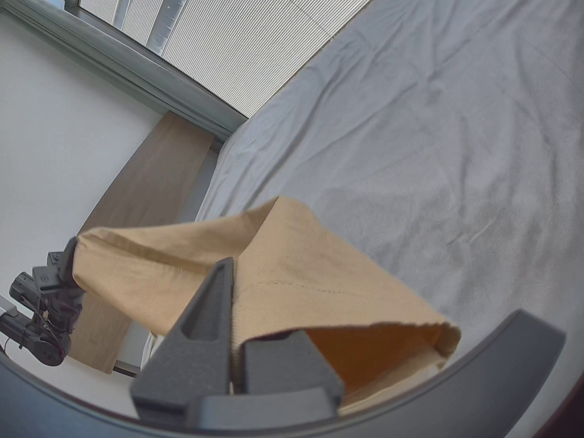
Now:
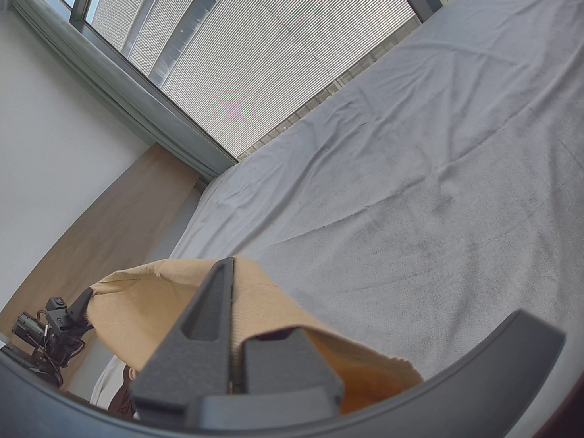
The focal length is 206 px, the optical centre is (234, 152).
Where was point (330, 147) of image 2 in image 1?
[336, 80]
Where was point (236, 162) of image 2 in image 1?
[248, 118]
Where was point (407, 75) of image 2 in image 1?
[396, 12]
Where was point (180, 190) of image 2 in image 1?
[197, 153]
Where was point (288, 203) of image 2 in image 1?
[306, 131]
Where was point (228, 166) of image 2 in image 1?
[241, 123]
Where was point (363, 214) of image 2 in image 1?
[372, 119]
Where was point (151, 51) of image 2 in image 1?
[152, 23]
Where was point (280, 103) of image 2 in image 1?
[283, 56]
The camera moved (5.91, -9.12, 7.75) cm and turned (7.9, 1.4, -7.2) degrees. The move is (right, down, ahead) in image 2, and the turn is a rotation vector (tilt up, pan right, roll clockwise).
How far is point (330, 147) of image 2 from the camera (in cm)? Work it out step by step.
Match in image 1: (336, 80)
Lens distortion: too large to triangulate
Estimated depth: about 57.3 cm
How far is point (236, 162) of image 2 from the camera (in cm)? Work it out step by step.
Match in image 1: (248, 118)
Lens distortion: small
With the camera's turn undone = (248, 118) rotated by (-7.9, -1.4, 7.2) degrees = (245, 148)
Shift in y = 148 - 162 = -14 px
Pixels from centre = 148 - 152 = -4 px
Depth = (focal length * move down - pixels from centre * move ahead) / shift = (206 * (-9.12) - (-4) * 7.75) / (-14) = (-1878.72 - (-31)) / (-14) = -1847.72 / (-14) = 132.0 cm
